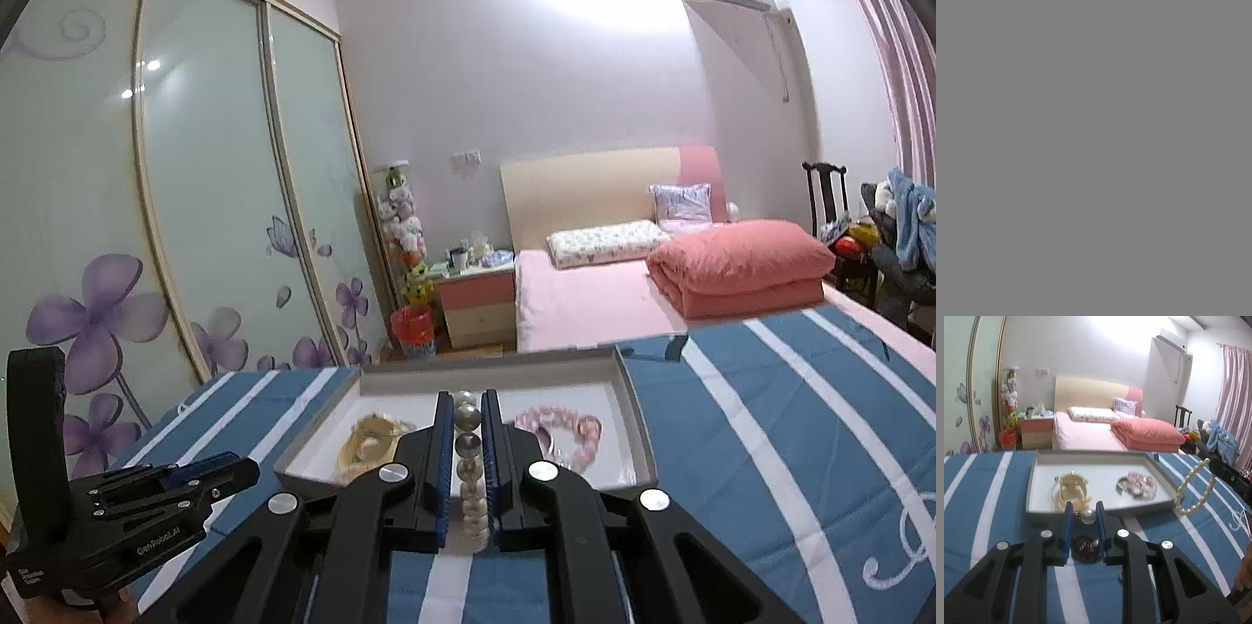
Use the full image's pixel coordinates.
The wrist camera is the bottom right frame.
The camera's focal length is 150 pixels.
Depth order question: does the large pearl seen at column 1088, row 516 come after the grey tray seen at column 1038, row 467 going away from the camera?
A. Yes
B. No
B
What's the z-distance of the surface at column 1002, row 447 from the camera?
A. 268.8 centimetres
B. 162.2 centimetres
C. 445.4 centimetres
B
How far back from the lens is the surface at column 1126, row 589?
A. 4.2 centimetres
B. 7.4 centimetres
A
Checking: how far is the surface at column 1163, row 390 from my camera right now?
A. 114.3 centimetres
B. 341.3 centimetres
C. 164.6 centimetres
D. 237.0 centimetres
D
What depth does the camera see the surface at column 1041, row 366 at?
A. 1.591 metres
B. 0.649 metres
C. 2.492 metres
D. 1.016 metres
A
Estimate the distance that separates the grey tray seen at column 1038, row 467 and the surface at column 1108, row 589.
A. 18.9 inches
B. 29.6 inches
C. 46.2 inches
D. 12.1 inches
D
